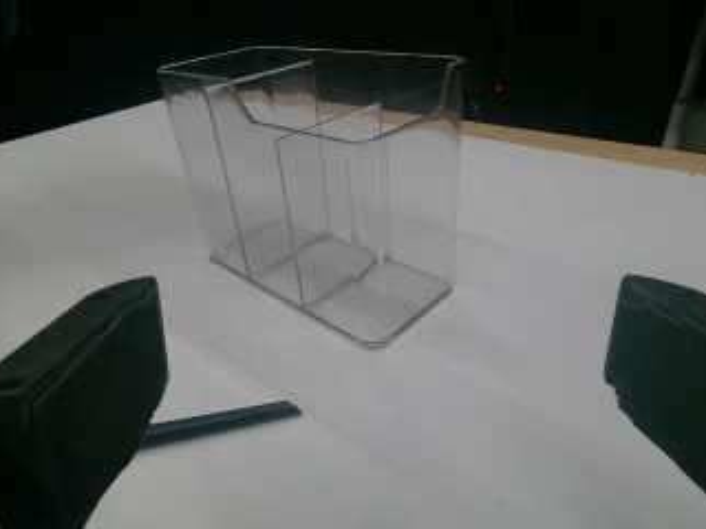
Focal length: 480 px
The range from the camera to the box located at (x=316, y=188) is 17.1 centimetres.
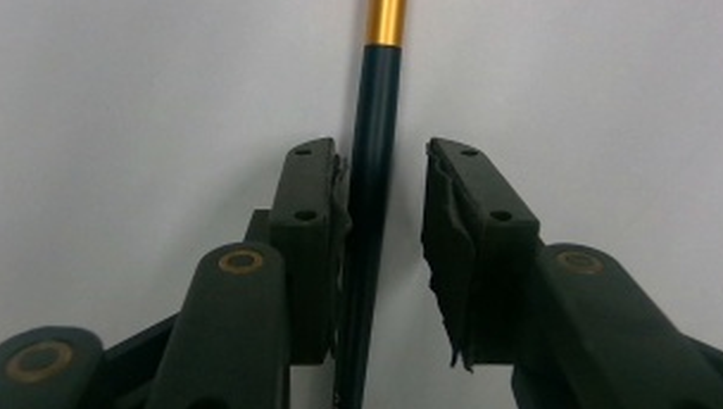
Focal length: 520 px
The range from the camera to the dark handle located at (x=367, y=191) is 9.8 centimetres.
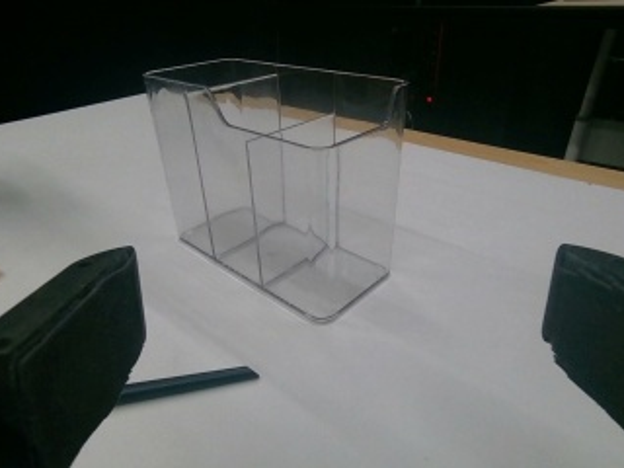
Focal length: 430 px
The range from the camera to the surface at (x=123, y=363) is 7.7 centimetres.
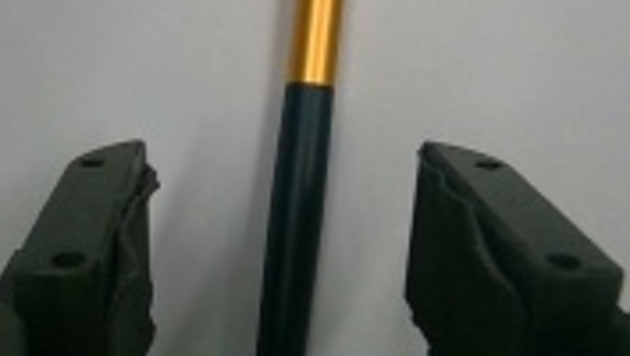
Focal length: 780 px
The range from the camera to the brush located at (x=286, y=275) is 11.7 centimetres.
